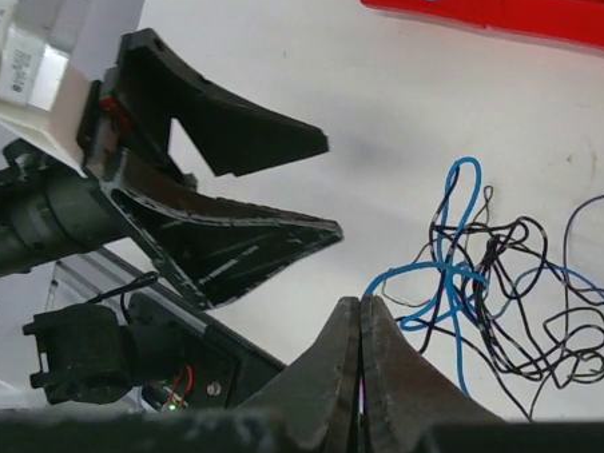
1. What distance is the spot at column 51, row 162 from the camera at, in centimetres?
approx. 29.9 cm
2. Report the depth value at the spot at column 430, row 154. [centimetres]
approx. 44.3 cm
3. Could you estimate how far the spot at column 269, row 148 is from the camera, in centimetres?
approx. 36.1 cm
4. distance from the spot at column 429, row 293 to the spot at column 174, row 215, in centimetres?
approx. 23.3 cm
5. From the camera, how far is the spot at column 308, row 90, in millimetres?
approx. 539 mm
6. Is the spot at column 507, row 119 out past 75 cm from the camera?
no
